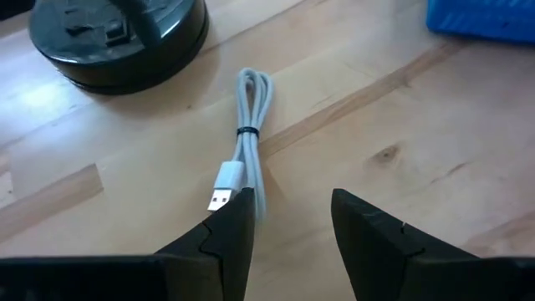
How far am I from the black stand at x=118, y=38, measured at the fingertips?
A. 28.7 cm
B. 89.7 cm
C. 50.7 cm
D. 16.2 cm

D

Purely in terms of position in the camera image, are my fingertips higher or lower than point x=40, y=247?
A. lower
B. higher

B

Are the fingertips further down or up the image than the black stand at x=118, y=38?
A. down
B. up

A

